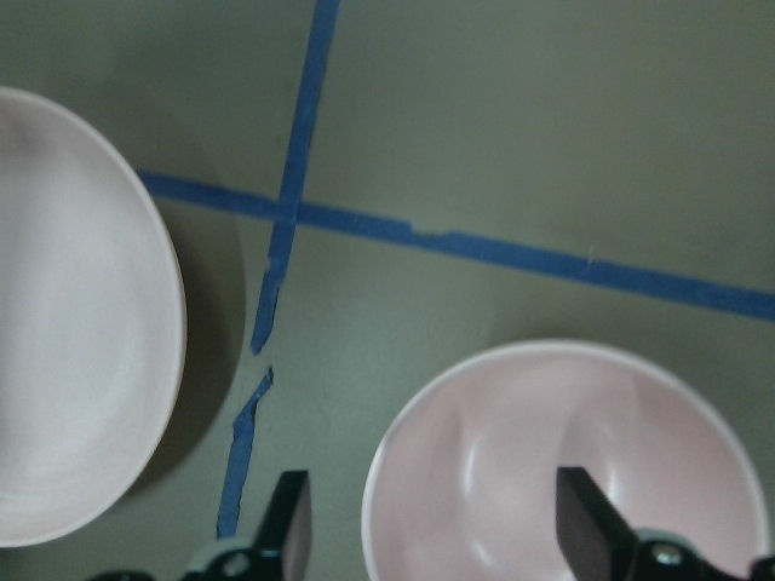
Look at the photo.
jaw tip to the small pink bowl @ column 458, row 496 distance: 7 cm
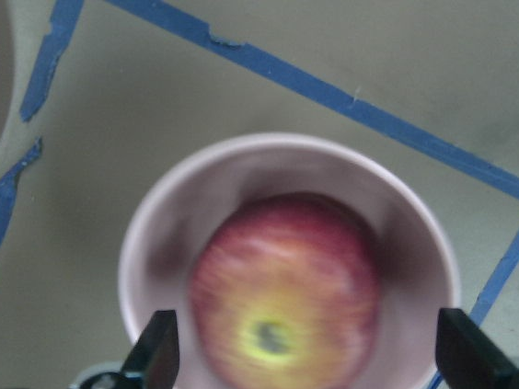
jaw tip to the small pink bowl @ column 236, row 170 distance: 8 cm
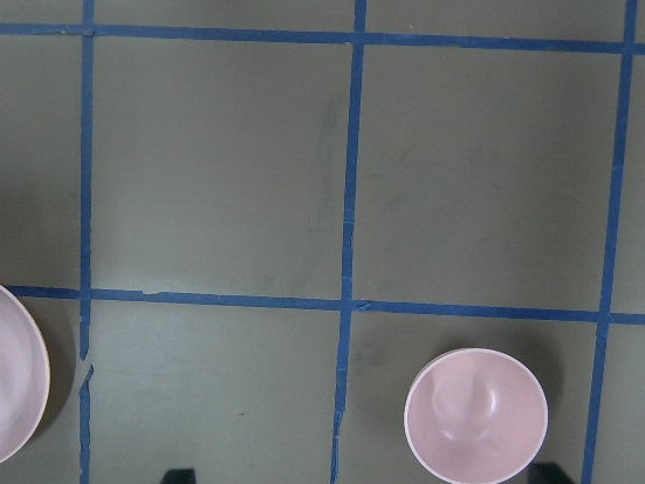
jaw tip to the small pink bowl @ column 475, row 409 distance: 38 cm
